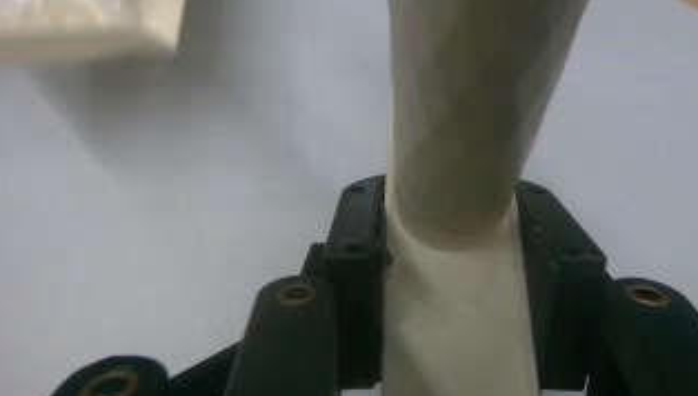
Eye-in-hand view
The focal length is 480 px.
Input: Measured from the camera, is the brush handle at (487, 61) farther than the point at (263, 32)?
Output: no
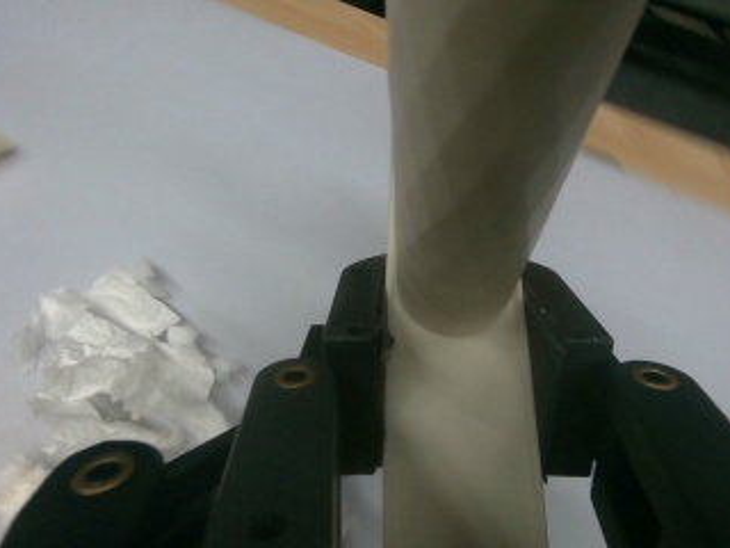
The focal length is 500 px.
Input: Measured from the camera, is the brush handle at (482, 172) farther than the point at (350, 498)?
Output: no
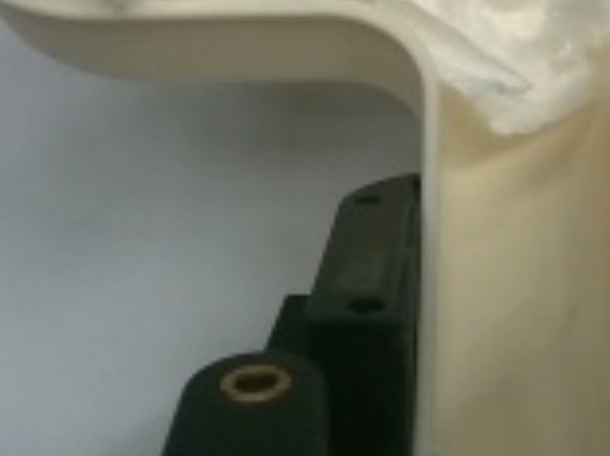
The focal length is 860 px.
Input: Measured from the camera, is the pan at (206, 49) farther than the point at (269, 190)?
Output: no
